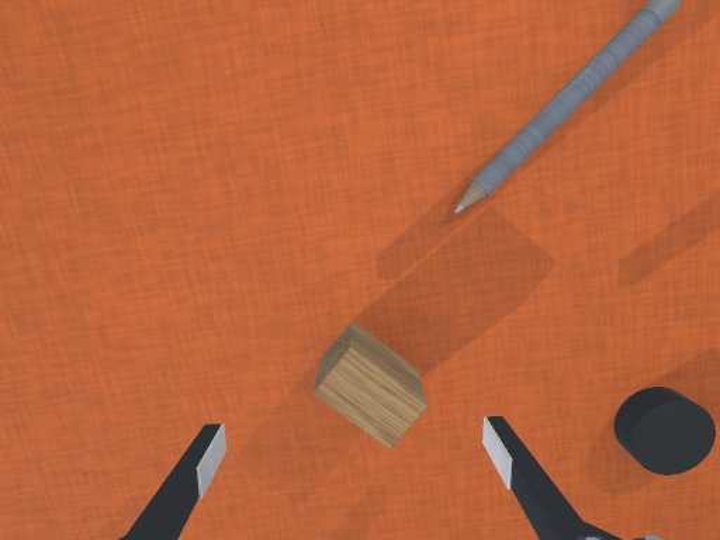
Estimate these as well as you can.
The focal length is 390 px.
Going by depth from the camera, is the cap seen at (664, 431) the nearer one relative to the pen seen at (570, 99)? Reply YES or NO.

NO

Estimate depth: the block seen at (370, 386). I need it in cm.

15.7cm

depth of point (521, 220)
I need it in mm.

180mm

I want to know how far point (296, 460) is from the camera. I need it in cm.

20.4cm

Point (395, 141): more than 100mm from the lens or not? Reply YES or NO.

YES

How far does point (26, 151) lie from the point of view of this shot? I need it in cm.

17.5cm

